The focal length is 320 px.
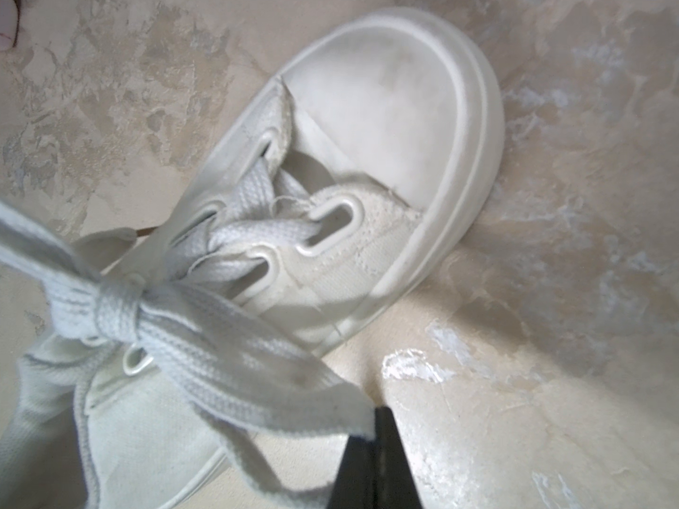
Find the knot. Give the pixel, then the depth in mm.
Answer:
(121,308), 93 mm

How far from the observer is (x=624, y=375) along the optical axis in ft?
0.360

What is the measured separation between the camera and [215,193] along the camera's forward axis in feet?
0.379

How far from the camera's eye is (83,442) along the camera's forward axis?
0.105 meters

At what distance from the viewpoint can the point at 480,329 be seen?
131mm

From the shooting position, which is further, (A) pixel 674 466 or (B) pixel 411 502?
(A) pixel 674 466

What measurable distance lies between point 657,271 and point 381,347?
112 mm

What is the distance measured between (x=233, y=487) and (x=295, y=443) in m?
0.052

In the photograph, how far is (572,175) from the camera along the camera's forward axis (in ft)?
0.376

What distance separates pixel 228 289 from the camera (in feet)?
0.341

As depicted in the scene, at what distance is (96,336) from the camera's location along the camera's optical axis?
96 millimetres

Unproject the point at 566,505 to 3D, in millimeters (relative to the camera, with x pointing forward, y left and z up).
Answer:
(120, -91, -95)

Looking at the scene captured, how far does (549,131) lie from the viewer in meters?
0.117

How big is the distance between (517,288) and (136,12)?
0.870 ft

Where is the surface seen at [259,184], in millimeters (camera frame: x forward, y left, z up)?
(107, 25, 21)

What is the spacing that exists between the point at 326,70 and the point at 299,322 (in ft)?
0.247

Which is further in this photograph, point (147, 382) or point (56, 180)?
point (56, 180)

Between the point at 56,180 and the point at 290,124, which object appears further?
the point at 56,180
